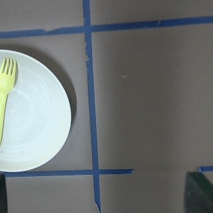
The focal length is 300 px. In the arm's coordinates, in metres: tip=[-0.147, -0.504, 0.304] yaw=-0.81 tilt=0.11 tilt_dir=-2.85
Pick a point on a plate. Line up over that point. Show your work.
Plate: pixel (34, 110)
Spot straight below the gripper: (95, 73)
Offset right in the picture ≈ -0.097 m
Offset up in the picture ≈ -0.060 m
Picture right, in the arm's axes = (cos(yaw), sin(yaw)) = (cos(-0.81), sin(-0.81)) = (0.689, -0.724)
Picture up, in the arm's axes = (-sin(yaw), cos(yaw)) = (0.724, 0.689)
Move = offset right · picture right + offset up · picture up = -0.097 · (0.689, -0.724) + (-0.060) · (0.724, 0.689) = (-0.110, 0.029) m
Goal = tip + move = (-0.147, -0.504) + (-0.110, 0.029) = (-0.257, -0.475) m
Length of the move = √((-0.110)² + 0.029²) = 0.114 m
Lined up already (within 0.02 m)? 0.114 ≥ 0.02, so no
